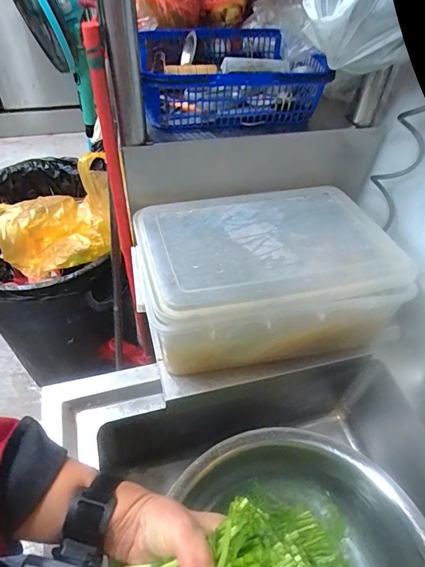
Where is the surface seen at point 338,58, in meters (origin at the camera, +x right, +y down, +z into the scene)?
(0.172, -0.306, 0.529)

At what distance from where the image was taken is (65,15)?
5.477ft

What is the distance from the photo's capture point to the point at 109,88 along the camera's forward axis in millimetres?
604

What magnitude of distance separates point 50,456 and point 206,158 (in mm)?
540

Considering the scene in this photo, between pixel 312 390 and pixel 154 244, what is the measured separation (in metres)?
0.421

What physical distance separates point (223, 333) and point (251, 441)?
26.1 cm

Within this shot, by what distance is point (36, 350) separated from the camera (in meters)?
1.059

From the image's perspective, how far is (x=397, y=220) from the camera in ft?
2.564

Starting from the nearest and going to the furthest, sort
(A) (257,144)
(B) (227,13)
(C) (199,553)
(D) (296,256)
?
(C) (199,553)
(D) (296,256)
(A) (257,144)
(B) (227,13)

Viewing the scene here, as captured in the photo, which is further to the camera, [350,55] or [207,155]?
[207,155]

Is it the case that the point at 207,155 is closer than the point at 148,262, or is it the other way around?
the point at 148,262

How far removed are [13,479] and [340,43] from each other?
2.016ft

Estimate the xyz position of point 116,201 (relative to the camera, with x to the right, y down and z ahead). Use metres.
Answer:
(-0.194, -0.165, 0.780)

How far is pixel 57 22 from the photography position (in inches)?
67.05

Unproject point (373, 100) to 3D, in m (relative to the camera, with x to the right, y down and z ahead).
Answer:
(0.295, -0.336, 0.711)

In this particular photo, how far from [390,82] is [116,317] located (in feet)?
2.602

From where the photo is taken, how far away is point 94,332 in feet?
3.354

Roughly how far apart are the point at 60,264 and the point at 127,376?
0.377 meters

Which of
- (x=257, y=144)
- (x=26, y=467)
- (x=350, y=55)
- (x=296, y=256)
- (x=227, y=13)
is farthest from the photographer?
(x=227, y=13)

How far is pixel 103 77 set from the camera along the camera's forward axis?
1.916 ft

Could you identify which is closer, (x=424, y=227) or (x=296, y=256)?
(x=296, y=256)

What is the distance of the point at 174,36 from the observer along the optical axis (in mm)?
799

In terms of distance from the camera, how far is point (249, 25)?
0.816 meters
